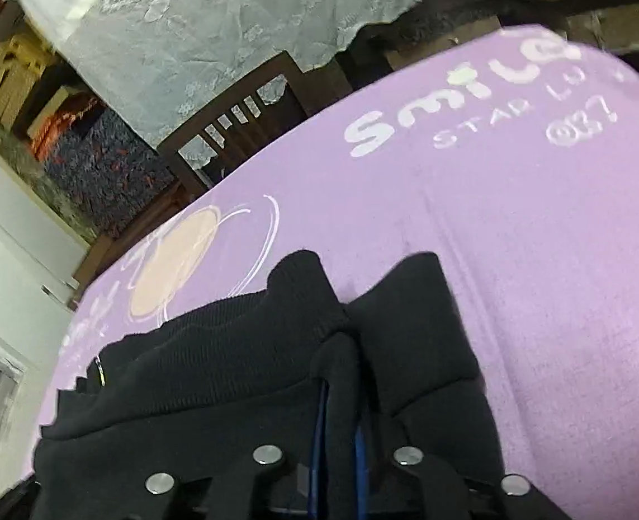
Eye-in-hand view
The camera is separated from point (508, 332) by 10.3 centimetres.
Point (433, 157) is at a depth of 20.0 centimetres.
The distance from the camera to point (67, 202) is 118.9 centimetres.
